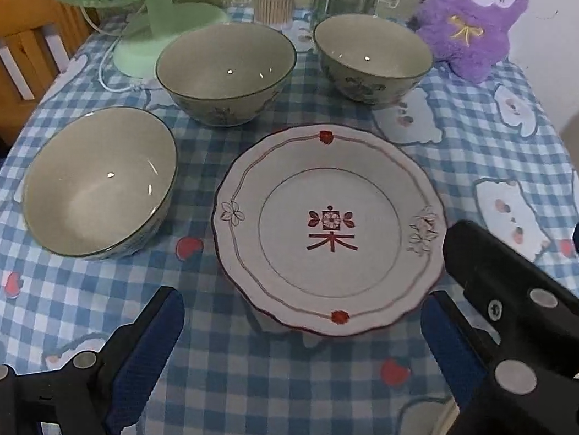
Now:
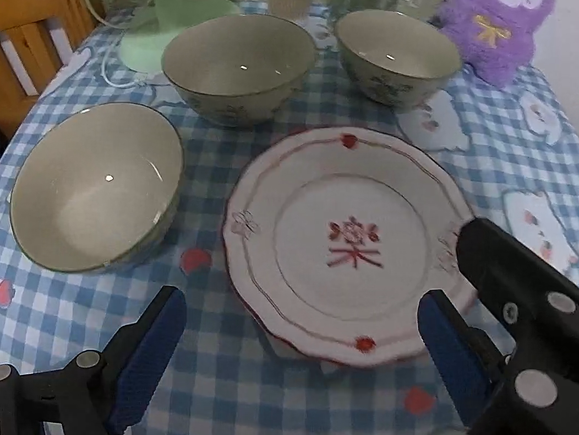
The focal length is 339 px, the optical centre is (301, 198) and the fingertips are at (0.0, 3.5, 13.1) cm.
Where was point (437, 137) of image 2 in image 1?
[411, 131]
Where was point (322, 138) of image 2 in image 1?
[302, 135]
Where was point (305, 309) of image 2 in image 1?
[287, 287]
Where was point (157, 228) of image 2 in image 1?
[154, 219]
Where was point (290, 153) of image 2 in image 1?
[273, 150]
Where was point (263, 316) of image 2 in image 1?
[250, 294]
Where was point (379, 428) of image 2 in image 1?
[357, 397]
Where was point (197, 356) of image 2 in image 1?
[191, 333]
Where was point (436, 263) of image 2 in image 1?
[407, 246]
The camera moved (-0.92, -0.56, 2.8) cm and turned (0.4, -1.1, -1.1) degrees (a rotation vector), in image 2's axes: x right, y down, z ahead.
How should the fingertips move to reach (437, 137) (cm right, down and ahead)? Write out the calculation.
In image 1: (411, 131)
Lens distortion: too large to triangulate
Estimated depth ≈ 31.4 cm
Right of the camera ≈ 13.6 cm
Down from the camera ≈ -6.1 cm
Offset = (right, down, depth) - fingertips = (13.6, -6.1, 31.4) - (0.0, 3.5, 13.1) = (13.6, -9.6, 18.3) cm
Between the fingers? no
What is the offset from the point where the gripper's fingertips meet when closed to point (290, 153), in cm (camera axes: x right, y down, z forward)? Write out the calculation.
In image 1: (273, 150)
Lens distortion: small
Without the rotation = (273, 150) rotated by (-0.4, 1.1, 1.1) degrees = (280, 152)
Disparity in x = 280 - 290 = -10 px
Pixels from centre = 280 - 301 = -21 px
Depth = (focal length × move right - pixels from centre × move ahead) / disparity = (339 × (-0.92) - (-21) × 2.8) / (-10) = (-311.88 - (-58.8)) / (-10) = -253.08 / (-10) = 25.3 cm
Right of the camera = (x - centre x) × depth / focal length = (290 - 301) × 25.3 / 339 = -0.8 cm
Down from the camera = (y - centre y) × depth / focal length = (153 - 198) × 25.3 / 339 = -3.4 cm
Offset = (right, down, depth) - fingertips = (-0.8, -3.4, 25.3) - (0.0, 3.5, 13.1) = (-0.8, -6.9, 12.2) cm
Between the fingers? no
